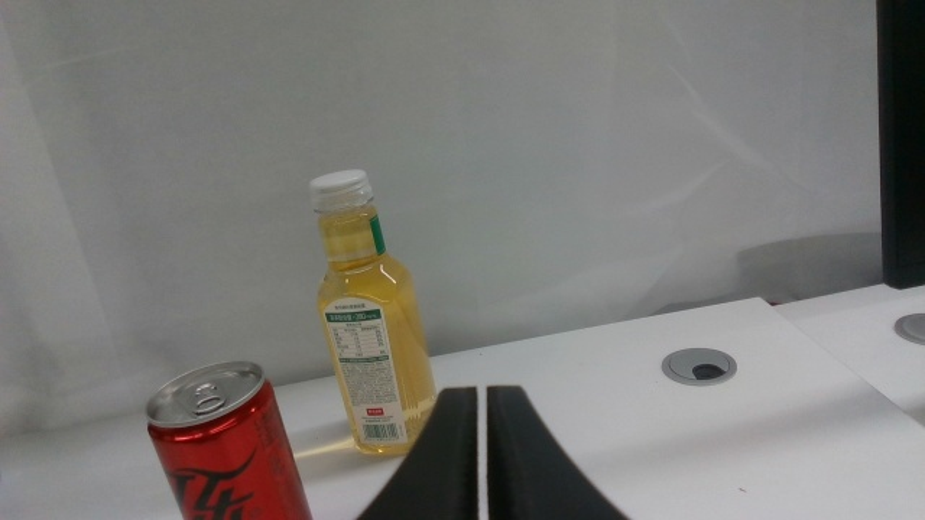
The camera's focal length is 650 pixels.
> Does the end effector need a leftward or rightward shift to align with the juice bottle at pixel 367,340?
Left, I think.
> How far does the TCP still need to travel forward to reach the level of the juice bottle at pixel 367,340 (centimetres)? No need to be exact.
29 cm more.
